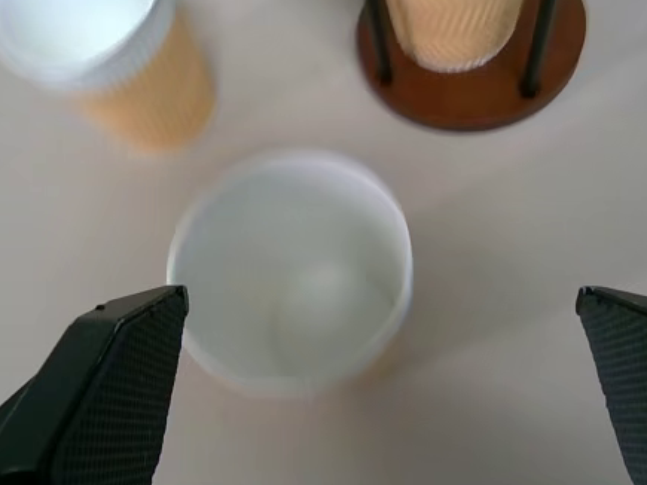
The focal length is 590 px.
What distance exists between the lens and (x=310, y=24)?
313 millimetres

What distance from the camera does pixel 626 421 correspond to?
89 mm

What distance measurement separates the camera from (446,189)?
26.9 cm

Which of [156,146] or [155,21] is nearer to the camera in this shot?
[155,21]

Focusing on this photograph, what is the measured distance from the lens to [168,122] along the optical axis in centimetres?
27.9

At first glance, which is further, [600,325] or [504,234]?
[504,234]

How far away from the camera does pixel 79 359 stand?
0.07 metres

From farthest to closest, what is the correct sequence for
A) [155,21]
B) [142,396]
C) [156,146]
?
[156,146], [155,21], [142,396]

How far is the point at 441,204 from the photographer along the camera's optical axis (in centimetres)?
26.7

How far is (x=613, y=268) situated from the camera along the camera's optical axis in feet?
0.79

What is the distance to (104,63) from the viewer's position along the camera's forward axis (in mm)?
227

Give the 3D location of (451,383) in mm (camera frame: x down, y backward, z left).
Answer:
(58, -239, -52)

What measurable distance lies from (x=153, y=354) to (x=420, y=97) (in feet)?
0.73

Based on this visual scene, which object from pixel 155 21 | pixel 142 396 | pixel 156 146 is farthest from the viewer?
pixel 156 146

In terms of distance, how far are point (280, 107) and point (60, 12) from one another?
0.356 feet

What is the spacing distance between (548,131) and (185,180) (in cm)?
17.5

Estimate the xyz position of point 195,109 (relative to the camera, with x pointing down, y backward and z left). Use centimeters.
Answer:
(-6.4, -28.6, 6.2)

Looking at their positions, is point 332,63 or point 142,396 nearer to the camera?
point 142,396

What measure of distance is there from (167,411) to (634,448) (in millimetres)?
71

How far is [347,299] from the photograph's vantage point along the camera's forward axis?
25.8 centimetres

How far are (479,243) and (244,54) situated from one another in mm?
161

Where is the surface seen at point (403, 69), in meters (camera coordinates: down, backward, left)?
(-0.083, -0.285, -0.039)

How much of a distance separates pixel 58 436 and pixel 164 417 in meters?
0.03
